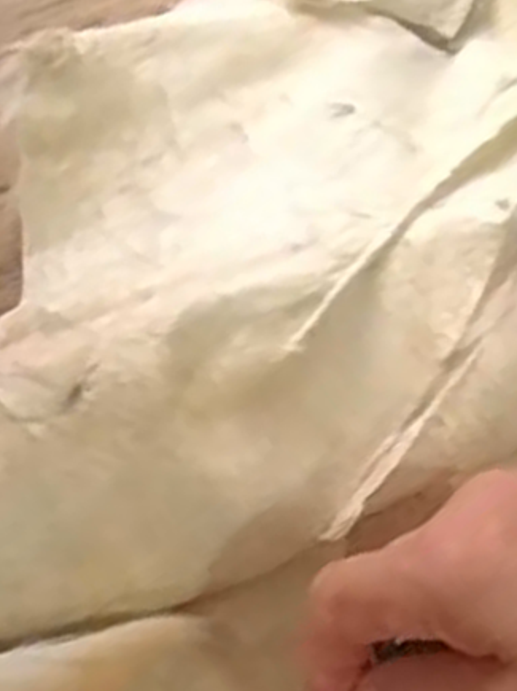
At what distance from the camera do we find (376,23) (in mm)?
467

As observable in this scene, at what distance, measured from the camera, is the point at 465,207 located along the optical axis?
1.296ft

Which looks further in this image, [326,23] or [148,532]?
[326,23]

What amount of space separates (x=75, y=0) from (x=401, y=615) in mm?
285

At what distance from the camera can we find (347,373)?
1.245ft

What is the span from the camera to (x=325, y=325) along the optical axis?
1.252 ft

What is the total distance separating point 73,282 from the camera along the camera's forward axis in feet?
1.324

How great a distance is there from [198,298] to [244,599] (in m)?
0.088

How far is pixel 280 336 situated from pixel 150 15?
17.8 centimetres

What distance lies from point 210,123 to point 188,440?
0.149 metres

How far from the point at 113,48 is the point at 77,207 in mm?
67

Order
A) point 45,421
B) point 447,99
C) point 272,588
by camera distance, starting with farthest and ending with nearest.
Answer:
point 447,99 > point 272,588 > point 45,421

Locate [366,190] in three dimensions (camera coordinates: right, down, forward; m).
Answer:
(0.035, -0.051, 0.413)

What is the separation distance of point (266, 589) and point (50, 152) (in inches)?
6.65

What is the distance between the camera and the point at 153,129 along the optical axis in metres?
0.448

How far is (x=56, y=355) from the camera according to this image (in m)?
0.353

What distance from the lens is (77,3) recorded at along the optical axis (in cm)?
48.7

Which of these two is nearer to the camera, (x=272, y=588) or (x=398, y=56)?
(x=272, y=588)

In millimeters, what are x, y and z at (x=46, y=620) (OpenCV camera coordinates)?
(-54, 71, 325)

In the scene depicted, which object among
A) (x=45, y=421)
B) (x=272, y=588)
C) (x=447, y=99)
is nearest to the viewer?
(x=45, y=421)

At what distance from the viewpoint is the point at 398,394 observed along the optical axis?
37.7 cm

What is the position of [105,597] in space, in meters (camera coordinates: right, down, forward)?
(-0.040, 0.066, 0.333)
